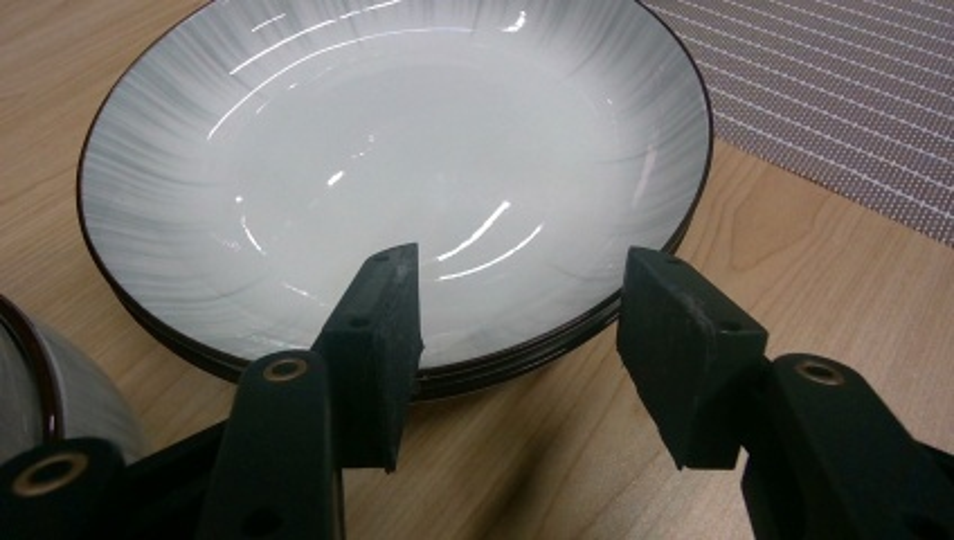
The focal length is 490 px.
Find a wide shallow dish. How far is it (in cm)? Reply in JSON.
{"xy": [322, 131], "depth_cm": 17.6}
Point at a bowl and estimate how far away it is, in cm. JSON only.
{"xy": [61, 399], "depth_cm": 7.5}
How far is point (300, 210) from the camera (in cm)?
15.8
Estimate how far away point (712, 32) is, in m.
0.220
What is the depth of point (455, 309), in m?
0.135
